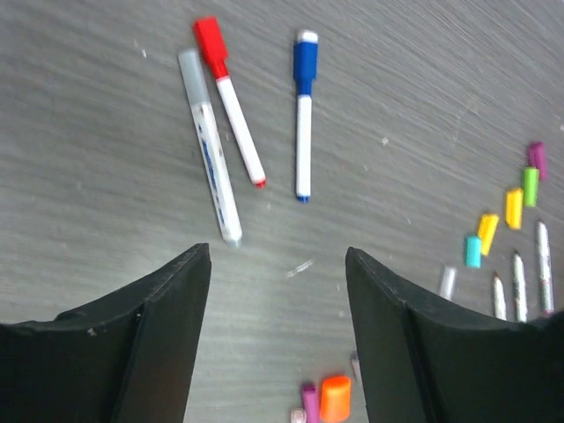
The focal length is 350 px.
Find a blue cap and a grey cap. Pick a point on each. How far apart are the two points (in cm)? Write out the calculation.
Blue cap: pixel (306, 41), depth ≈ 22.2 cm
Grey cap: pixel (190, 65), depth ≈ 20.2 cm
Offset across the image ≈ 7.3 cm
Depth offset = 22.2 − 20.2 = 2.0 cm
Straight-line distance = √(offset across the image² + depth offset²) = √(7.3² + 2.0²) = 7.6 cm
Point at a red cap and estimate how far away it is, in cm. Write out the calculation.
Pixel: (206, 26)
Opposite edges: (202, 51), (224, 44)
Size in the image = √((224 − 202)² + (51 − 44)²) = 23 px
Actual size ≈ 1.3 cm
Depth = focal length × actual size / size in the image = 350 × 1.3 / 23 = 19.8 cm
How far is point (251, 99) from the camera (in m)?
0.225
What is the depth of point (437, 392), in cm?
6.2
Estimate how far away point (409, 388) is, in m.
0.070
